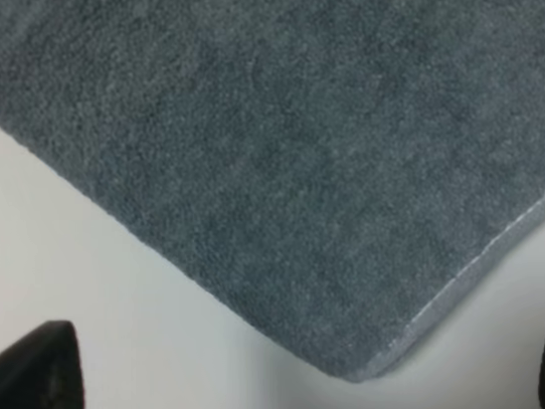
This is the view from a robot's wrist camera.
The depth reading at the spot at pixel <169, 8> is 182 millimeters.
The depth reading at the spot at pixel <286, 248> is 200 millimeters.
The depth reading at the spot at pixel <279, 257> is 201 millimeters.
